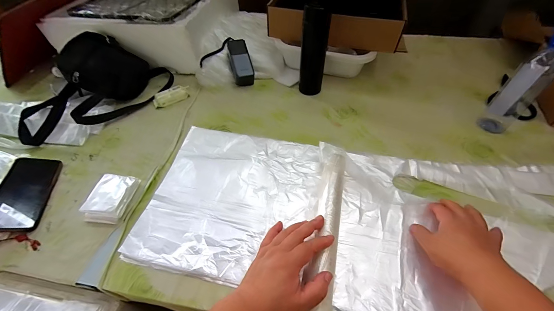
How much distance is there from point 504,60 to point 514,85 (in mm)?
365

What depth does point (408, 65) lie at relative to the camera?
750 millimetres

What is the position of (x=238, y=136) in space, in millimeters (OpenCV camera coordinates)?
(-92, -44, 572)

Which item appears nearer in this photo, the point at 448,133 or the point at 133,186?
the point at 133,186

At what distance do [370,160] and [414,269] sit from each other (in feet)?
0.715

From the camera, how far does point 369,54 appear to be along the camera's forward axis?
0.650m

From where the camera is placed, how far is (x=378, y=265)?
38.2cm

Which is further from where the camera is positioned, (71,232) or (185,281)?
(71,232)

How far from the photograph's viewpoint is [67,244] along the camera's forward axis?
0.443 meters

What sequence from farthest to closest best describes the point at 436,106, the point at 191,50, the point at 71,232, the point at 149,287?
the point at 191,50 > the point at 436,106 > the point at 71,232 > the point at 149,287

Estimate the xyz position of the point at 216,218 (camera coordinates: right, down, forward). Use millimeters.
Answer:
(-111, 116, 444)

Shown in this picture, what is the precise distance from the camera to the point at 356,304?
35.0 centimetres

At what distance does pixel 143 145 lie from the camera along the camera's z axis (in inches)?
22.93

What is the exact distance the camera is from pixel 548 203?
17.13 inches

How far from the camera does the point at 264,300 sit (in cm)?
30.6

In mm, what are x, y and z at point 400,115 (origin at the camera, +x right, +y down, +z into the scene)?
(308, -100, 603)

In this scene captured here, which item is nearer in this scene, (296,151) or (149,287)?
(149,287)

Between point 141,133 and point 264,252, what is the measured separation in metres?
0.442

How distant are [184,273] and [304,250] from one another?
20.1 centimetres

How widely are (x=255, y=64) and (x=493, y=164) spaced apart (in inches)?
25.33

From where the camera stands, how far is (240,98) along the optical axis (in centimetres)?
66.5

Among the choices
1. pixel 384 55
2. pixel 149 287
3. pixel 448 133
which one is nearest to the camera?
pixel 149 287

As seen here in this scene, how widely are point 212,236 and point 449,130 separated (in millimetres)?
565
